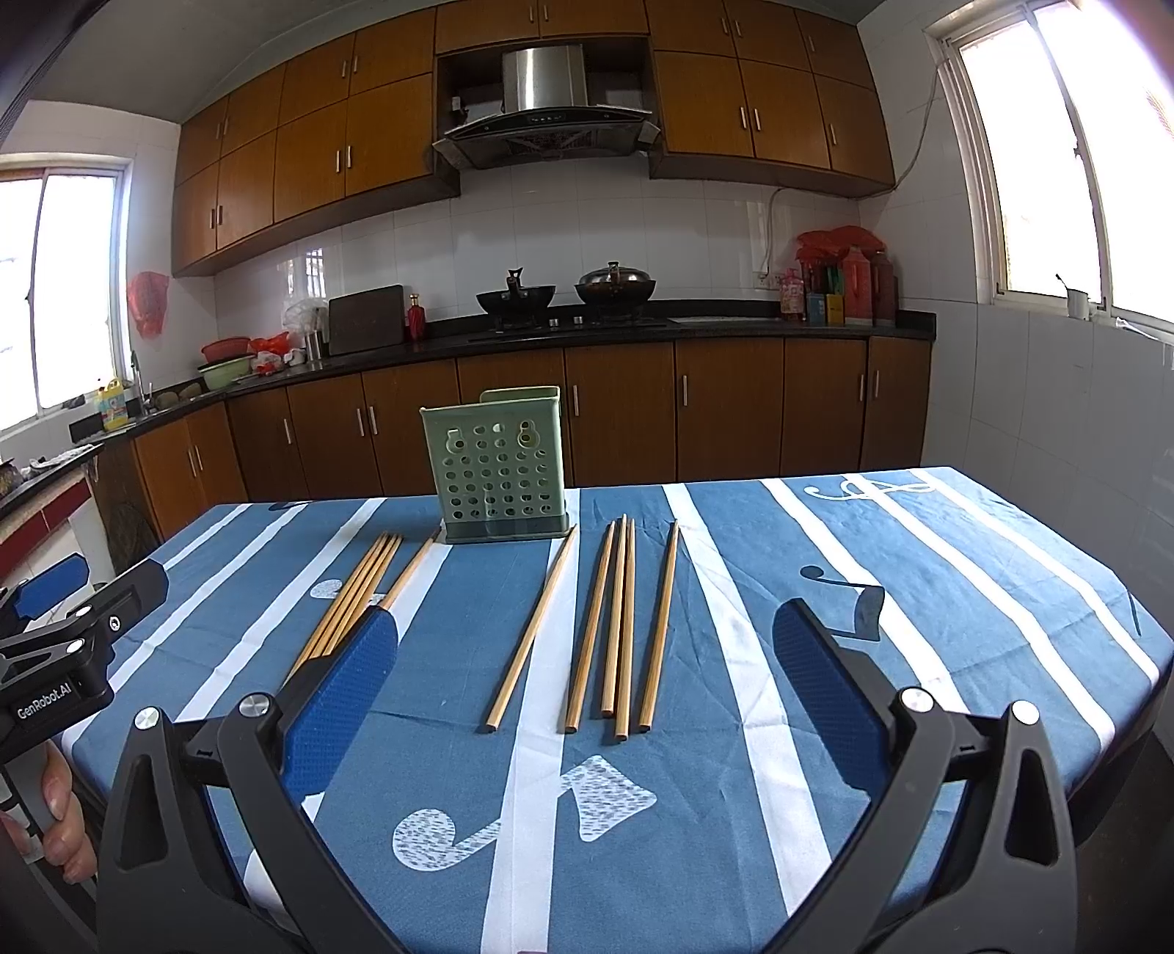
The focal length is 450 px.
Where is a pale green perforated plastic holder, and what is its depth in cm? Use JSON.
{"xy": [495, 452], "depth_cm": 41.7}
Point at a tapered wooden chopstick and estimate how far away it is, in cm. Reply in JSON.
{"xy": [564, 551], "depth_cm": 41.9}
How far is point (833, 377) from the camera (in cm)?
149.9
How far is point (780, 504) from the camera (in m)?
0.489
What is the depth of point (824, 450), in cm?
160.6
